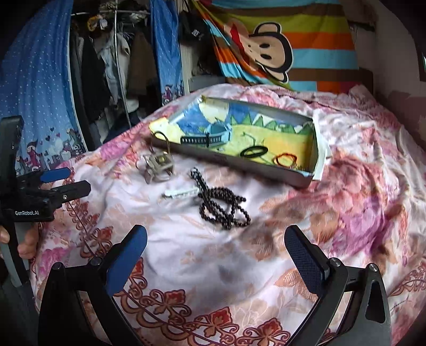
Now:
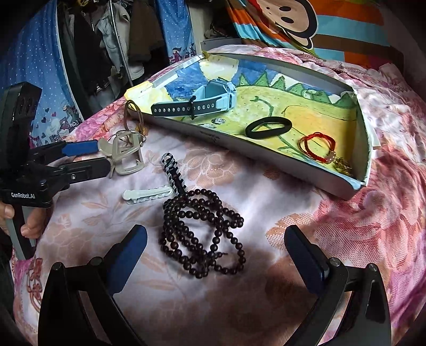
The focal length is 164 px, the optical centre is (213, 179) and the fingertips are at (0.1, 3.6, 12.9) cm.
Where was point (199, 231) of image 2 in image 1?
[222, 206]
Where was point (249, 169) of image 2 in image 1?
[243, 176]
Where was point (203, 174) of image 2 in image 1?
[217, 180]
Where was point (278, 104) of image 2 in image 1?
[258, 137]
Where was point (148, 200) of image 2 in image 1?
[182, 195]
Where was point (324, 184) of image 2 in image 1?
[289, 180]
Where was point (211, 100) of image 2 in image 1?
[218, 136]
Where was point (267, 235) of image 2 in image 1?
[260, 209]
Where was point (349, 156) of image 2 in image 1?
[306, 165]
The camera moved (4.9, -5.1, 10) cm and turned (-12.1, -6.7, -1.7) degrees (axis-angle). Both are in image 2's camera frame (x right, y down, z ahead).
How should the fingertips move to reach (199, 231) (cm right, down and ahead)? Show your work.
In image 1: (222, 206)
Lens distortion: small
Corrected for the turn = (222, 206) rotated by (12.1, 6.7, 1.7) degrees = (241, 172)
Disparity in y = 172 − 231 = -59 px
Pixels from centre = 172 − 179 = -7 px
Depth = (focal length × move down − pixels from centre × move ahead) / disparity = (164 × (-5.1) − (-7) × 10) / (-59) = (-836.4 − (-70)) / (-59) = -766.4 / (-59) = 13.0 cm
Right of the camera ≈ -1.2 cm
Down from the camera ≈ 4.3 cm
From the fingertips = (right, down, depth) − fingertips = (-1.2, 4.3, 13.0) − (0.1, 3.6, 12.9) = (-1.3, 0.7, 0.1) cm
Would the fingertips close on that exact spot? yes
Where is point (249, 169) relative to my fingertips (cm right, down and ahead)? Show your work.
In image 1: (243, 176)
Lens distortion: small
Corrected for the turn = (243, 176) rotated by (12.1, 6.7, 1.7) degrees = (265, 141)
Disparity in y = 141 − 169 = -28 px
Pixels from centre = 141 − 179 = -38 px
Depth = (focal length × move down − pixels from centre × move ahead) / disparity = (164 × (-5.1) − (-38) × 10) / (-28) = (-836.4 − (-380)) / (-28) = -456.4 / (-28) = 16.3 cm
Right of the camera = (x − centre x) × depth / focal length = (249 − 213) × 16.3 / 164 = 3.6 cm
Down from the camera = (y − centre y) × depth / focal length = (169 − 179) × 16.3 / 164 = -1.0 cm
From the fingertips = (right, down, depth) − fingertips = (3.6, -1.0, 16.3) − (0.1, 3.6, 12.9) = (3.5, -4.6, 3.4) cm
Would the fingertips close on that exact spot? no
